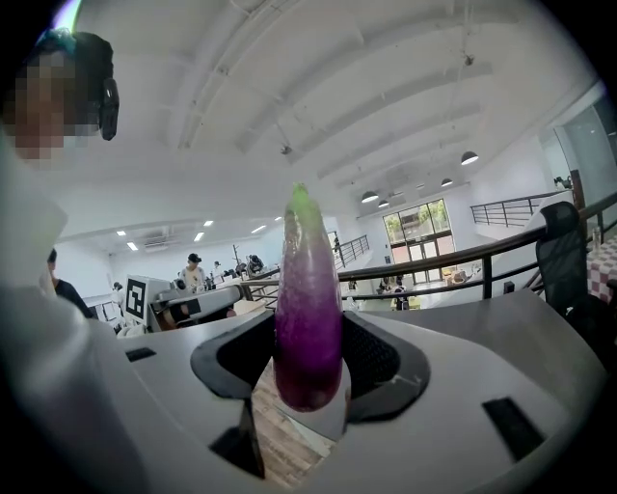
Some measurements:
In the depth comparison of the spot at pixel column 202, row 216 and the spot at pixel column 372, row 242, the closer one is the spot at pixel column 202, row 216.
The spot at pixel column 423, row 153 is at a depth of three hundred fifty-five centimetres.
For the spot at pixel column 292, row 179 versus the spot at pixel column 322, row 110, the deeper object is the spot at pixel column 292, row 179.
Looking through the camera, the spot at pixel column 329, row 158 is about three hundred seventy-eight centimetres away.
From the viewpoint of this photo, the spot at pixel column 228, row 118 is one hundred sixty-four centimetres away.
Taking depth into account, the spot at pixel column 329, row 158 and the spot at pixel column 228, row 118 are two hundred eighty-two centimetres apart.
Taking depth into account, the spot at pixel column 322, row 110 and the spot at pixel column 202, row 216 are two hundred seventy-five centimetres apart.
